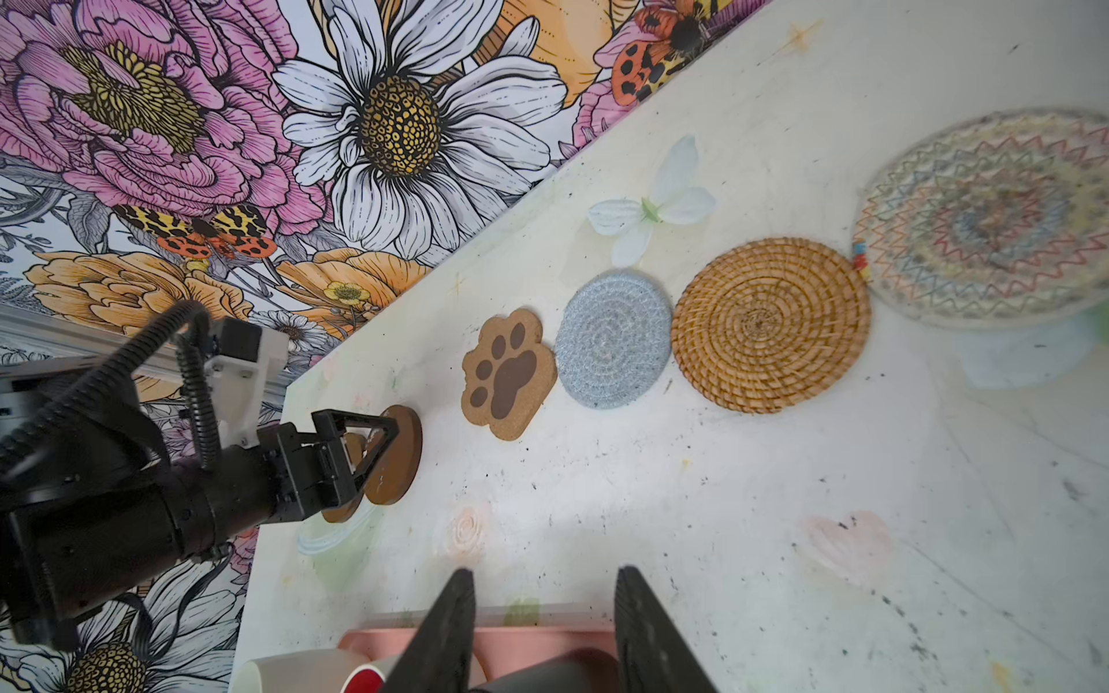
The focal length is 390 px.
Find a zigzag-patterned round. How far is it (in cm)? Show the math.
Pixel: (983, 221)
Edge pixels: (981, 118), (981, 328)
Size in pixels = 328 − 118 = 210 px
Real size ≈ 10.8 cm
Distance from the camera = focal length × real size ÷ size in pixels = 390 × 10.8 ÷ 210 = 20.1 cm
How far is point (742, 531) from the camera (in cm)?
22.0
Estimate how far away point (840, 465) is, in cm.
20.1
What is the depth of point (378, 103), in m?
0.370
